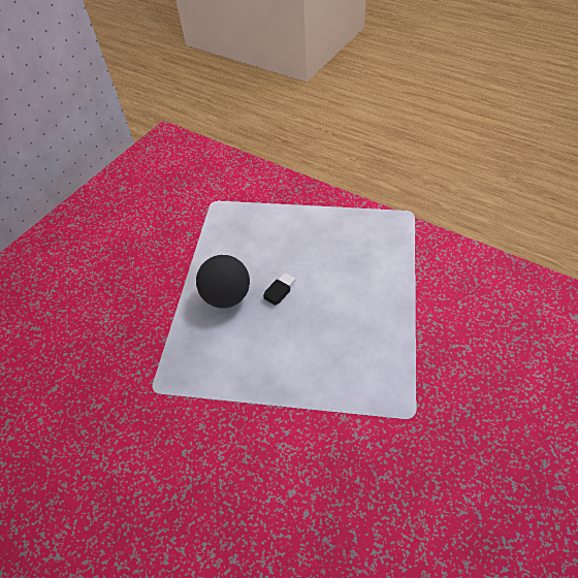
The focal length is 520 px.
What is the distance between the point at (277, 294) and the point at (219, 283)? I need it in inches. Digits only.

3.2

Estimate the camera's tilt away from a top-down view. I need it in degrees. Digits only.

37

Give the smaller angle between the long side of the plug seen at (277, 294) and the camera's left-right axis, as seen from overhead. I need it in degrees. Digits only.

53

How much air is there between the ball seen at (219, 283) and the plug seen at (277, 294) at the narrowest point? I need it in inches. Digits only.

0.8

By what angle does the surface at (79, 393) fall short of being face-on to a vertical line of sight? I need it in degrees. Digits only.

0

